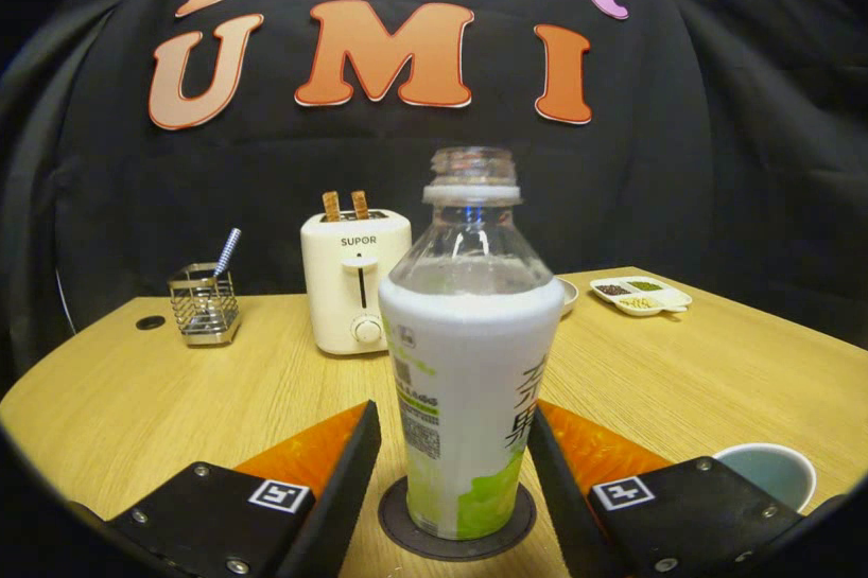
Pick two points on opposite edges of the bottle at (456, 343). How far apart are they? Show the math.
True size ≈ 5.0 cm
Edge pixels: (390, 353), (555, 330)
Size in pixels = √((555 - 390)² + (353 - 330)²) = 167 px
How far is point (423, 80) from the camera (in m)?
0.563
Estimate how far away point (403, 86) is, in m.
0.556
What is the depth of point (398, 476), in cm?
18.0
